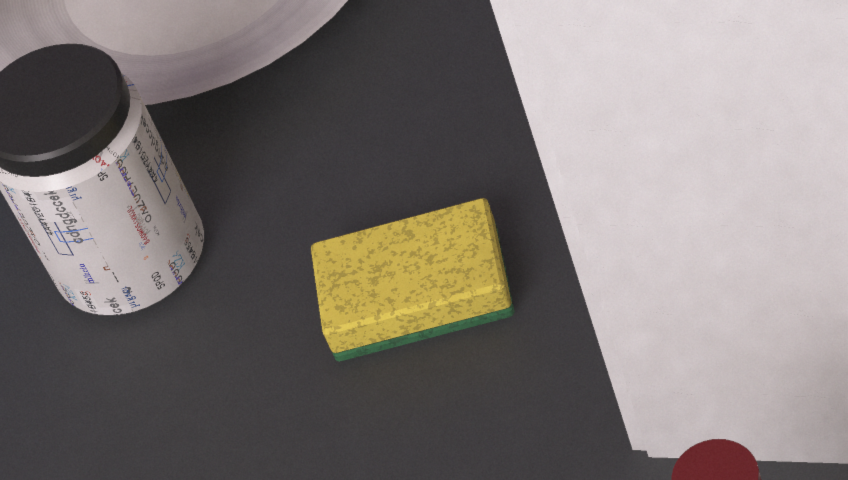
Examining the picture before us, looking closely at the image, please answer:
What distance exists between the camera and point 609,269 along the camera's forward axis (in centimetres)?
100.5

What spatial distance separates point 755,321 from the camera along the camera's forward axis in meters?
1.014

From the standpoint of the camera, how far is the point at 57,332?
1.241 metres

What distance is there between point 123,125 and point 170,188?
0.052 meters

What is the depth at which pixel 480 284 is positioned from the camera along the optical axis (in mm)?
1163

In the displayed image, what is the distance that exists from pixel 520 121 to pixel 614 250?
0.269 meters

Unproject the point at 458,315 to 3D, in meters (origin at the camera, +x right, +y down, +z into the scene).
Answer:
(0.016, 0.035, 1.171)

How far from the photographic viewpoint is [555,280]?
1186 mm

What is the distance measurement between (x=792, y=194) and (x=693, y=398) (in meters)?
0.151

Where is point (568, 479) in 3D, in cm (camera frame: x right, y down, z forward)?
(6.4, 10.7, 111.4)

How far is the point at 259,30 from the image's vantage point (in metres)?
1.328

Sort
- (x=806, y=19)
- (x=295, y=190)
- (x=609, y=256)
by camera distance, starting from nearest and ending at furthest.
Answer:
(x=806, y=19) → (x=609, y=256) → (x=295, y=190)

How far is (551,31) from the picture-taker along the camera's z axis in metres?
0.897

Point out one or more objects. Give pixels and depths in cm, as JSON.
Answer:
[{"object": "jar", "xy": [93, 181], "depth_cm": 115.9}]

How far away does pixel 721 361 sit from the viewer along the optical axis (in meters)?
1.041

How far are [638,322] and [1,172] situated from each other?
1.063 ft

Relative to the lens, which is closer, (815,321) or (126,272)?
(815,321)

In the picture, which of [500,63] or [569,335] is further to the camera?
[500,63]
